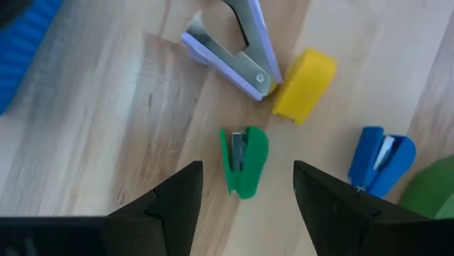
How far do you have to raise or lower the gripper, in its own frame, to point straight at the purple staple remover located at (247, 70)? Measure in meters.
0.044 m up.

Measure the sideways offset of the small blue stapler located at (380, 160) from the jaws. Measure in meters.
0.076 m right.

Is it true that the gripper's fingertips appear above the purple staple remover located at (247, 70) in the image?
No.

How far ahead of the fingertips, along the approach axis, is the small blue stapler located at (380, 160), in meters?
0.020 m.

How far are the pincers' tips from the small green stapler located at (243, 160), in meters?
0.013 m.

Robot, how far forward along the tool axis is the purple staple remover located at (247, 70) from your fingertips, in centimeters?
2.7 cm.

